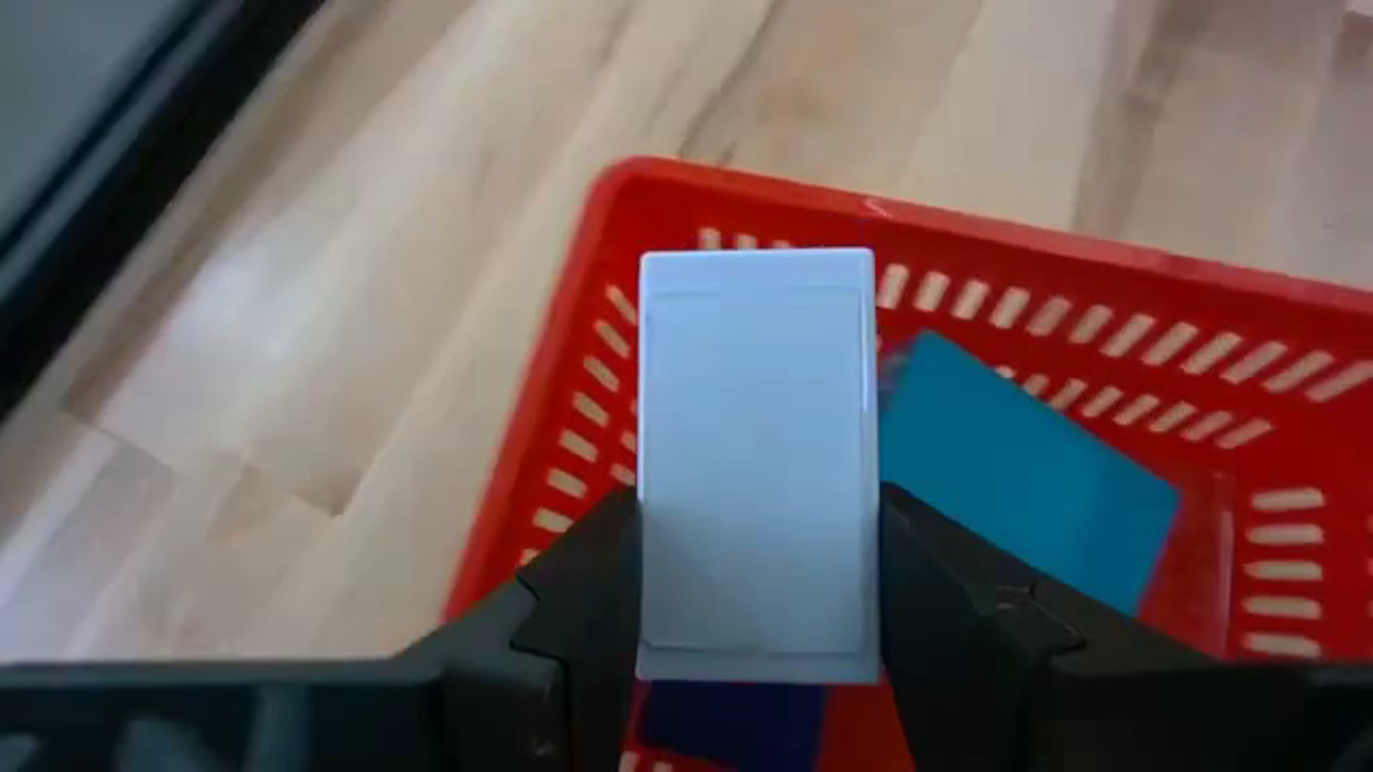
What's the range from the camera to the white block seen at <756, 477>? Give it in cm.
9.8 centimeters.
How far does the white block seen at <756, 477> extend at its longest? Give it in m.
0.062 meters.
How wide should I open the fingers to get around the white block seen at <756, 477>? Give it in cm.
3.4 centimeters.
